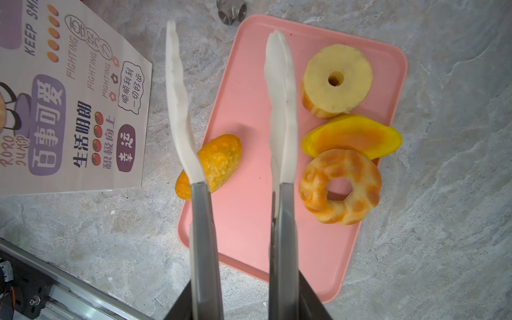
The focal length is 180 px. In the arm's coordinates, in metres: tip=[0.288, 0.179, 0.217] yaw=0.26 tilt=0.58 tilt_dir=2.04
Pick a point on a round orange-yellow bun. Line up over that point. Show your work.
Round orange-yellow bun: at (336, 163)
Where the gripper would land: (261, 218)
Offset right in the picture ≈ 0.103 m
Offset up in the picture ≈ 0.074 m
Picture right, in the arm's axes = (cos(yaw), sin(yaw)) = (cos(0.26), sin(0.26)) = (0.966, 0.257)
Picture up, in the arm's axes = (-sin(yaw), cos(yaw)) = (-0.257, 0.966)
Move = offset right × picture right + offset up × picture up = 0.103 × (0.966, 0.257) + 0.074 × (-0.257, 0.966) = (0.080, 0.098) m
Goal = tip + move = (0.288, 0.179) + (0.080, 0.098) = (0.368, 0.277) m
Length of the move = √(0.080² + 0.098²) = 0.127 m
Lined up before the move (within 0.02 m)? 0.127 ≥ 0.02, so no
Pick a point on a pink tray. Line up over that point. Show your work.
Pink tray: at (240, 114)
Where the gripper would land: (261, 218)
Offset right in the picture ≈ -0.032 m
Offset up in the picture ≈ 0.163 m
Picture right, in the arm's axes = (cos(yaw), sin(yaw)) = (cos(0.26), sin(0.26)) = (0.966, 0.257)
Picture up, in the arm's axes = (-sin(yaw), cos(yaw)) = (-0.257, 0.966)
Move = offset right × picture right + offset up × picture up = -0.032 × (0.966, 0.257) + 0.163 × (-0.257, 0.966) = (-0.073, 0.149) m
Goal = tip + move = (0.288, 0.179) + (-0.073, 0.149) = (0.215, 0.328) m
Length of the move = √((-0.073)² + 0.149²) = 0.166 m
Lined up before the move (within 0.02 m)? 0.166 ≥ 0.02, so no
